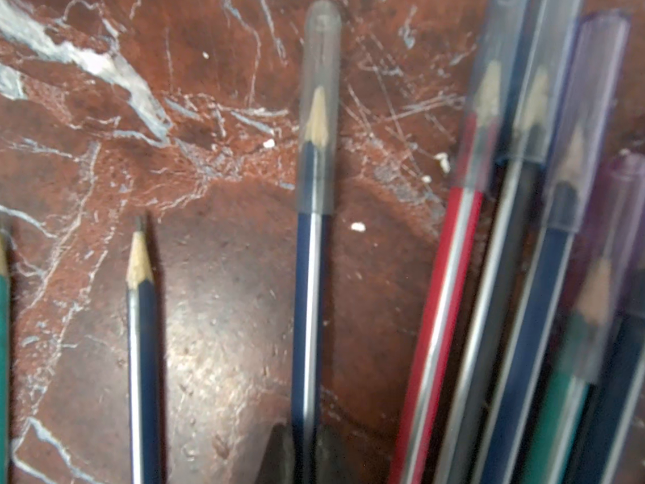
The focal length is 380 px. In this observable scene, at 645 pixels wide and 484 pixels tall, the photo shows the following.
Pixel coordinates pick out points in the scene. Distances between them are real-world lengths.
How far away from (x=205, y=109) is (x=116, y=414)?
0.081m

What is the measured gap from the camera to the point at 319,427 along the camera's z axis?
0.097 m

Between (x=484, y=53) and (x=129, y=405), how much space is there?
0.398 ft

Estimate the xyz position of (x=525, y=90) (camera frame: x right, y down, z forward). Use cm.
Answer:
(4.5, -3.2, 8.8)

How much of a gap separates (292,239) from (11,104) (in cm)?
8.9

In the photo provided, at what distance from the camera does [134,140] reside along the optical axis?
10.1cm

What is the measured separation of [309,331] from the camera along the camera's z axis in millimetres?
96

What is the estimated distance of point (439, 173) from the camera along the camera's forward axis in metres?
0.096

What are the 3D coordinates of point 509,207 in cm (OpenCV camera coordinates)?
(4.2, -0.7, 8.9)

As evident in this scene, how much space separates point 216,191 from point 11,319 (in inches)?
2.71

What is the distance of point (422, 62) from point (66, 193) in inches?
3.99

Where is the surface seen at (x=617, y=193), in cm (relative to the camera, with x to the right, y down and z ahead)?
(6.5, -1.0, 8.9)

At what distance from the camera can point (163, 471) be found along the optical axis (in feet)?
0.340

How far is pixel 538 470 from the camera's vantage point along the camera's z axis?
0.091 metres

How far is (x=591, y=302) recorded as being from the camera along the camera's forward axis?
8.8 cm

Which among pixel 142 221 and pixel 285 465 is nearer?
pixel 285 465

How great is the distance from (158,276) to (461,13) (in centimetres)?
10.0

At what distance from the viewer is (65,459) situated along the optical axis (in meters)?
0.106

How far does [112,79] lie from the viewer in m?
0.101

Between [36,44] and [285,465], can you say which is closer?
[285,465]
